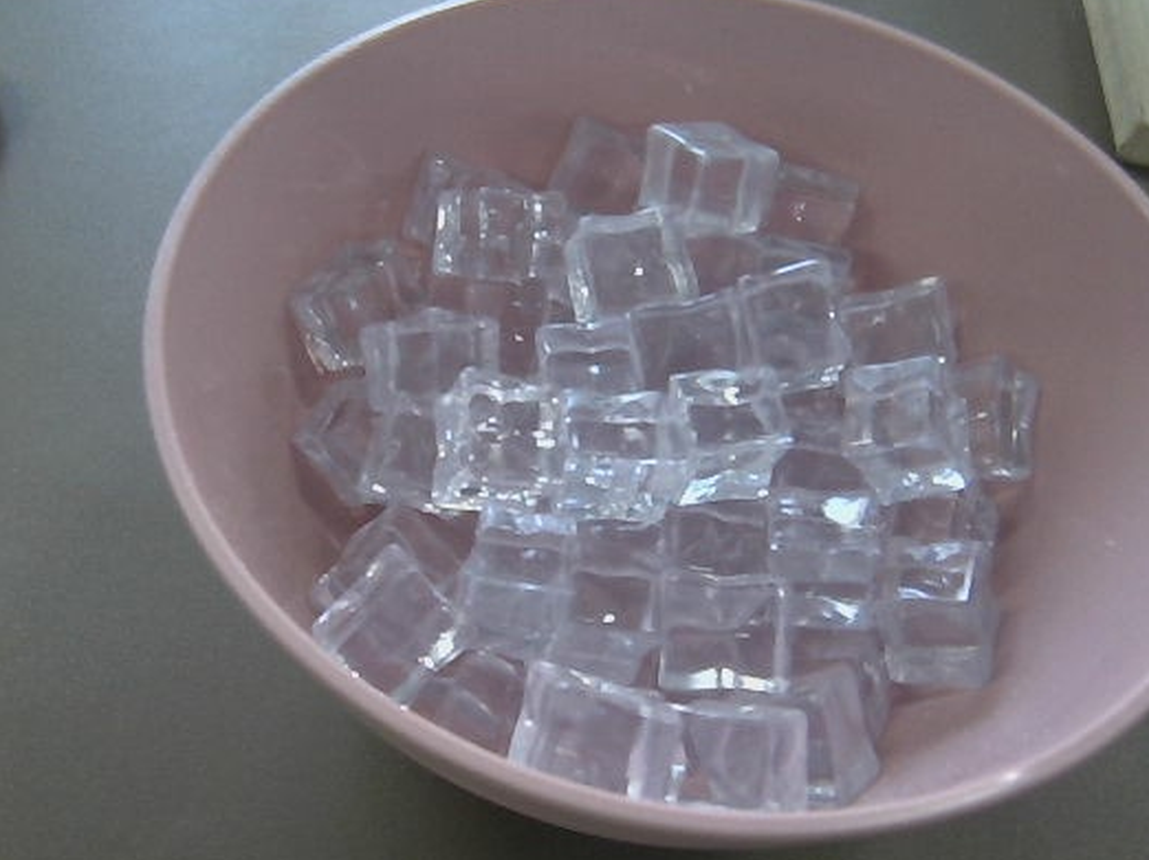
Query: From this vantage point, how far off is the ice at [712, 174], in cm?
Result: 27.8 centimetres.
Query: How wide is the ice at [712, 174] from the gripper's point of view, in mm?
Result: About 36 millimetres across.
